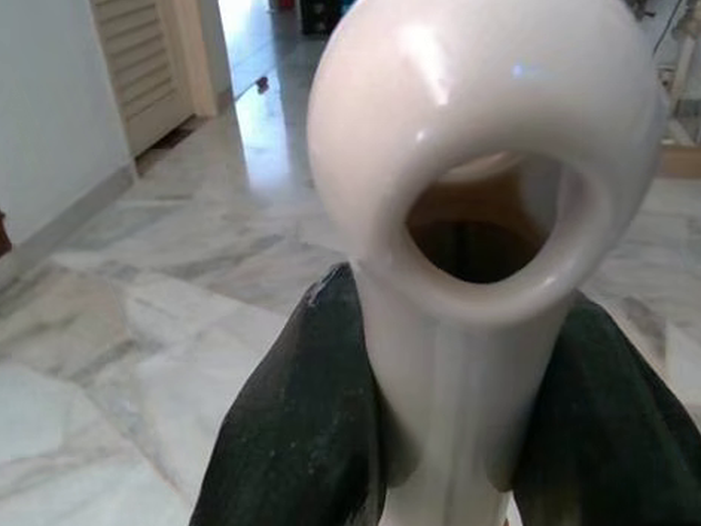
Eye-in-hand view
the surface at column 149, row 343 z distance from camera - 1265mm
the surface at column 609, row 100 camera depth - 71mm
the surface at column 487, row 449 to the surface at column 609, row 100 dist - 45mm
